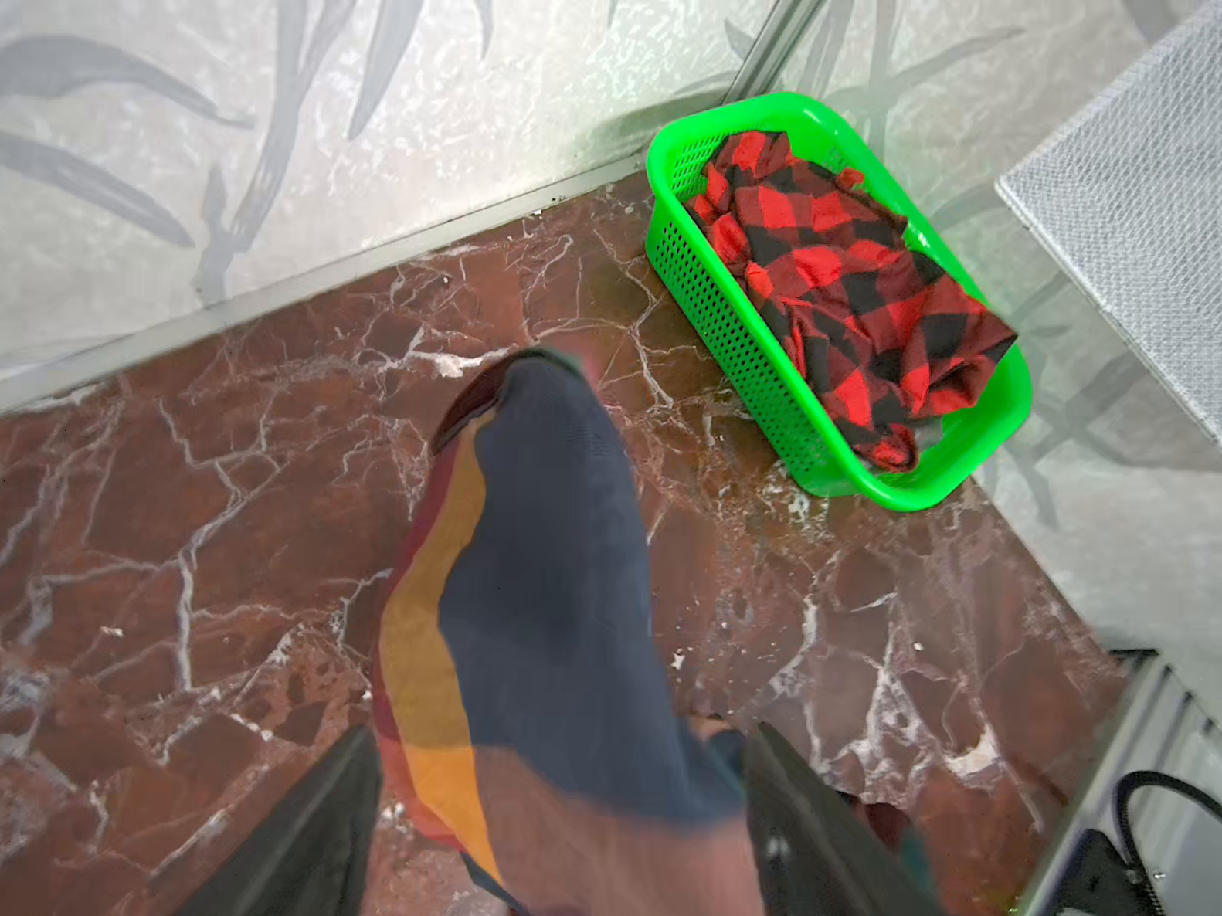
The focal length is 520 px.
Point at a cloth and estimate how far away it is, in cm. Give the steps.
Pixel: (893, 345)
Edges: (711, 161), (953, 411)
Size in the image = √((953 - 711)² + (411 - 161)²) = 348 px
Actual size ≈ 31.7 cm
Distance from the camera = focal length × actual size / size in the image = 520 × 31.7 / 348 = 47.4 cm
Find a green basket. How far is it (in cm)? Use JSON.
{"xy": [810, 446], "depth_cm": 44.5}
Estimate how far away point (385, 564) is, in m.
0.38
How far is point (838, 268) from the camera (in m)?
0.48
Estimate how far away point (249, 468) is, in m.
0.37
